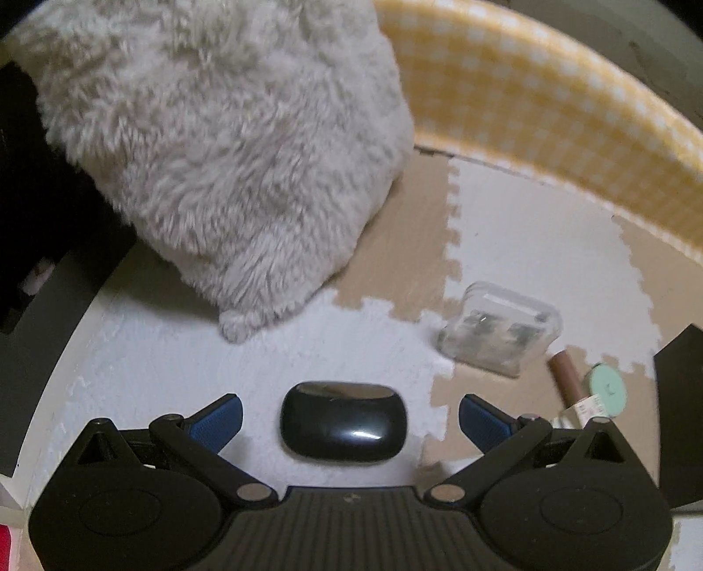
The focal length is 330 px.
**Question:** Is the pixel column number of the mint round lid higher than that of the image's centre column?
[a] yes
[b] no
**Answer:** a

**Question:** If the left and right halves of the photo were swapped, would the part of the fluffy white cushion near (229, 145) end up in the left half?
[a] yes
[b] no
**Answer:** b

